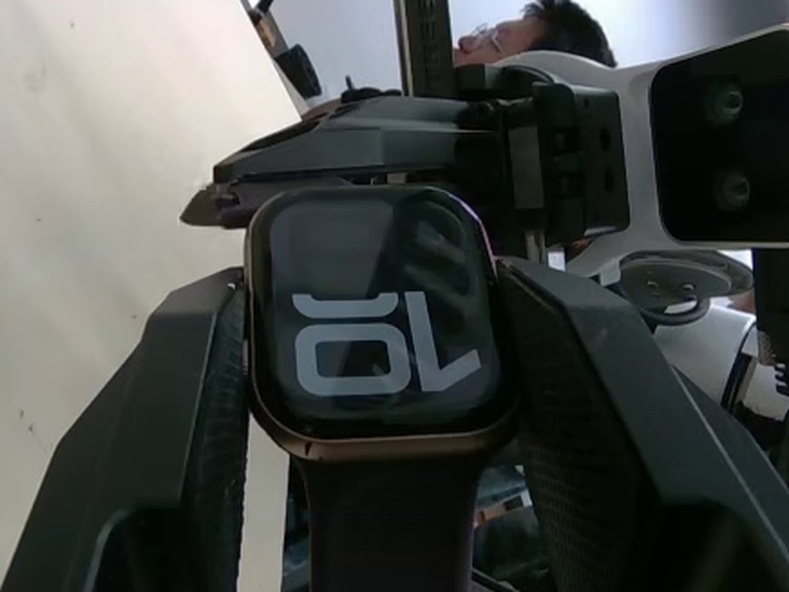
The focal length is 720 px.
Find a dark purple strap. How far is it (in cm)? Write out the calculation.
Pixel: (391, 522)
Endpoints: (310, 559), (469, 555)
Apparent size = sqrt((469 - 310)**2 + (559 - 555)**2) = 159 px
Actual size ~ 2.0 cm
Depth = focal length * actual size / apparent size = 720 * 2.0 / 159 = 9.1 cm
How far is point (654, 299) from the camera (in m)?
0.312
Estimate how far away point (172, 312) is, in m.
0.083
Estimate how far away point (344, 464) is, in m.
0.085
